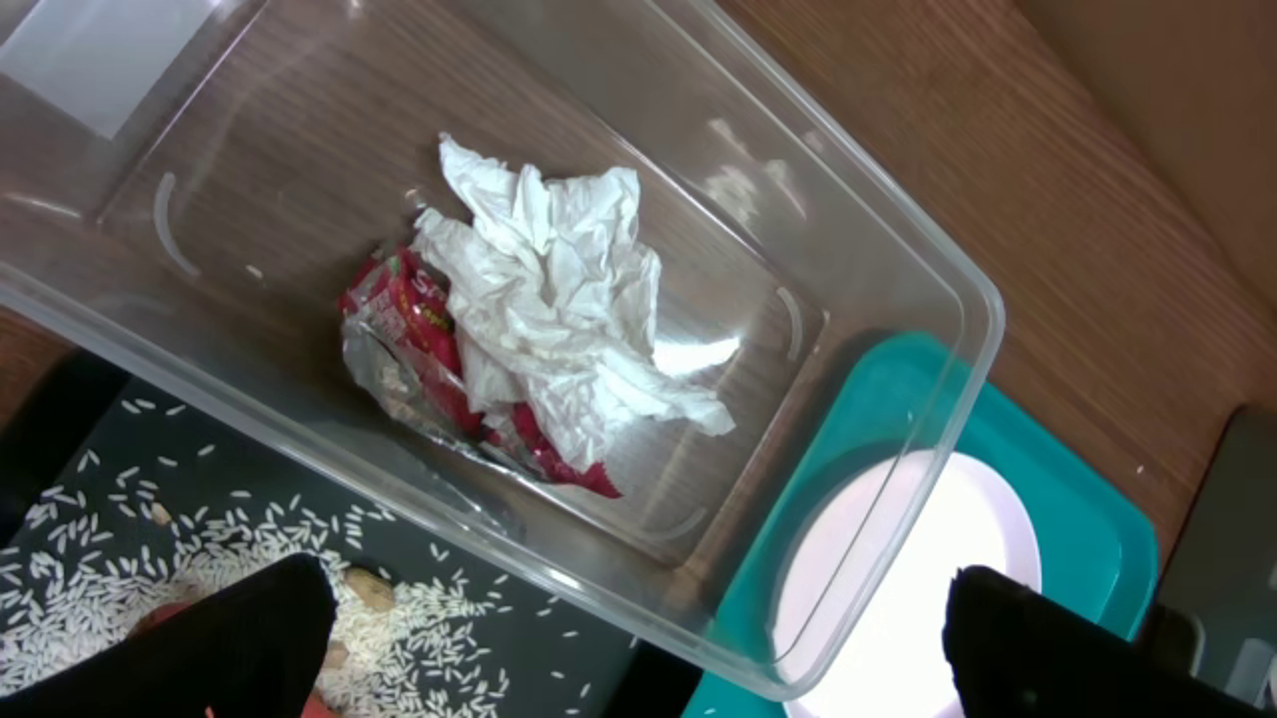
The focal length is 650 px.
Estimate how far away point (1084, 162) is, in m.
0.43
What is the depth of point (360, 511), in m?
0.27
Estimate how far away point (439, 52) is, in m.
0.28
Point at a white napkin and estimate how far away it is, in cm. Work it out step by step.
Pixel: (551, 272)
Edge pixels: (458, 333), (655, 256)
Apparent span = √((655 − 458)² + (333 − 256)²) = 212 px
Actual span ≈ 8.7 cm
Depth = focal length × actual span ÷ apparent span = 650 × 8.7 ÷ 212 = 26.7 cm
